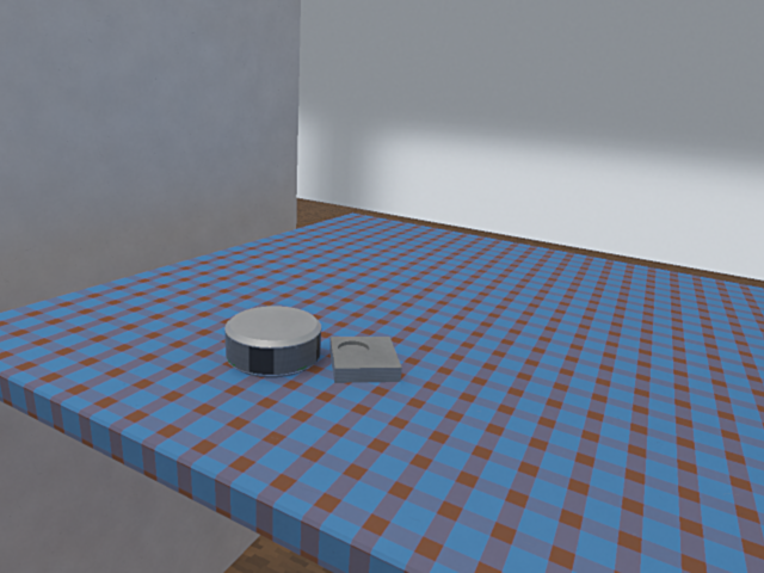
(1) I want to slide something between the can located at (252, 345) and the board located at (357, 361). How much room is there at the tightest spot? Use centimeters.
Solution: 1.0 cm
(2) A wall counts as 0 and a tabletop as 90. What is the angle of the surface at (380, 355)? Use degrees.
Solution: 90 deg
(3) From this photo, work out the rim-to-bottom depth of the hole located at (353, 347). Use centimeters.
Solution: 0.4 cm
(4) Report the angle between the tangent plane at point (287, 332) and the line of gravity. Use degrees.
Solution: 90 deg
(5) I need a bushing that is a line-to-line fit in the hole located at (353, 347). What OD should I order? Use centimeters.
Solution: 2.9 cm
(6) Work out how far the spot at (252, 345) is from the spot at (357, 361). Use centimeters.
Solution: 9.0 cm
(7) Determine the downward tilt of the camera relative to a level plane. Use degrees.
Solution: 19 deg
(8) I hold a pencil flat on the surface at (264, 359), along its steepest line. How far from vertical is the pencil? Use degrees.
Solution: 0 deg
